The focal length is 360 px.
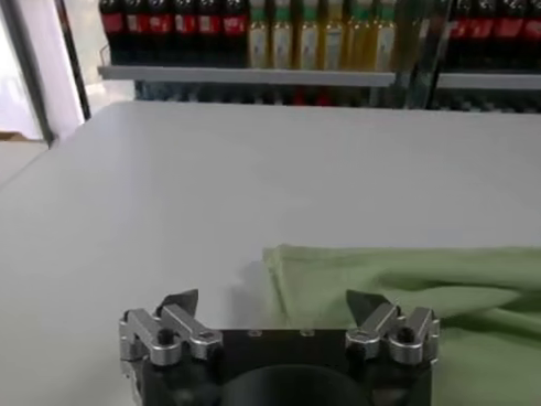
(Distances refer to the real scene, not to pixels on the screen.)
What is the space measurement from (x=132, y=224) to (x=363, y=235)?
0.694 feet

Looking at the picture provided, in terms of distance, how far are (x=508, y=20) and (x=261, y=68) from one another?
2.236 ft

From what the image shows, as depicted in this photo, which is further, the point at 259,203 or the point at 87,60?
the point at 87,60

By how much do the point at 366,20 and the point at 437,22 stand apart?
19.4 centimetres

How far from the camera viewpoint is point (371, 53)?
1.069 meters

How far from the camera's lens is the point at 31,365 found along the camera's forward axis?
0.212 m

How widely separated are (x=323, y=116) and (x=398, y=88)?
2.024 ft

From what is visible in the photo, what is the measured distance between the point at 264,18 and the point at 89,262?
0.943 m

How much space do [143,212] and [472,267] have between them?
290 mm

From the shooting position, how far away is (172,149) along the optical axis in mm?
460

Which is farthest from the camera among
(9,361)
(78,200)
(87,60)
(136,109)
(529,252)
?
(87,60)

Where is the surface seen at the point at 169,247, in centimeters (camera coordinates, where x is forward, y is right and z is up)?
(30.7, -8.7, -3.8)

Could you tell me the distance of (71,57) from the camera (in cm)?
98.0

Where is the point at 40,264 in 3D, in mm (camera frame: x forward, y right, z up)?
(284, -188, -50)

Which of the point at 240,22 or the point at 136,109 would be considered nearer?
the point at 136,109

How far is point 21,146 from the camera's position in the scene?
45.0 cm

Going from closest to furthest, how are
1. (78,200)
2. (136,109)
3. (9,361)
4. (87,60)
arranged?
(9,361) → (78,200) → (136,109) → (87,60)

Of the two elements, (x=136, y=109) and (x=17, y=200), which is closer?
(x=17, y=200)

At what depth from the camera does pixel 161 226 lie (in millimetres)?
331

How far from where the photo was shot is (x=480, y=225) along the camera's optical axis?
35.1 cm

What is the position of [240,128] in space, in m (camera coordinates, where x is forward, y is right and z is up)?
(0.523, -0.044, 0.106)

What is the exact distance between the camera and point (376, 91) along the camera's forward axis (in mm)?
1263

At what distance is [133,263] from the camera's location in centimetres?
29.0
